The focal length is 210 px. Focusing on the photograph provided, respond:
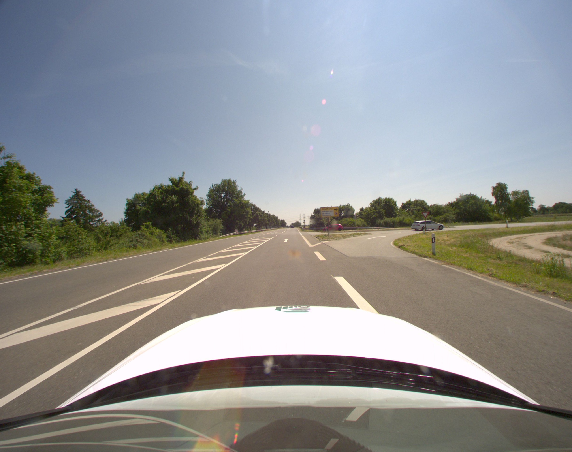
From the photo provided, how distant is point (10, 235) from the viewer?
9.85 m

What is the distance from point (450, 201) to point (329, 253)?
271ft

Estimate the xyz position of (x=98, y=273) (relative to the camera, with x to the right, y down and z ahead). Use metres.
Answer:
(-6.75, 1.69, 7.56)

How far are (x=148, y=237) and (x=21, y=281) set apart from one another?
1493 cm

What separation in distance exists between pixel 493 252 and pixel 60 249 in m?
22.5

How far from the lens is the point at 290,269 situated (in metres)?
7.39

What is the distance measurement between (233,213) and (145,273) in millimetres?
39662

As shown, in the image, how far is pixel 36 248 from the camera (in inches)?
410

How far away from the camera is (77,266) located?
9.51m

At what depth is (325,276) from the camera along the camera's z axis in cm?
638

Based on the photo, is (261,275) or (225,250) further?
(225,250)

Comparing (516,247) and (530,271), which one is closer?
(530,271)

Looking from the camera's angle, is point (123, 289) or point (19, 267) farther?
point (19, 267)

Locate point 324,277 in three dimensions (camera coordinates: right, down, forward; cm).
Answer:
(101, 154, 633)

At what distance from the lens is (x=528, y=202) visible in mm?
50380

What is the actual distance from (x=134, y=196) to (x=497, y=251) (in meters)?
53.5

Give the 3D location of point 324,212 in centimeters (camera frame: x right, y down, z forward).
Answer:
(433, -148, 2654)

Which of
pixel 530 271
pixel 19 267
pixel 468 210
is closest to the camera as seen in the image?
pixel 530 271

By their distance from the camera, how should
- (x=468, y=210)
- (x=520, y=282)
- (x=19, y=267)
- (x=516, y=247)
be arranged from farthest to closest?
(x=468, y=210)
(x=516, y=247)
(x=19, y=267)
(x=520, y=282)

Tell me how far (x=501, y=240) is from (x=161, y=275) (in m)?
24.1

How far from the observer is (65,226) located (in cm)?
1381

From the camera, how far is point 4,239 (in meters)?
9.81

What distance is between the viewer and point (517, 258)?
9.04 m
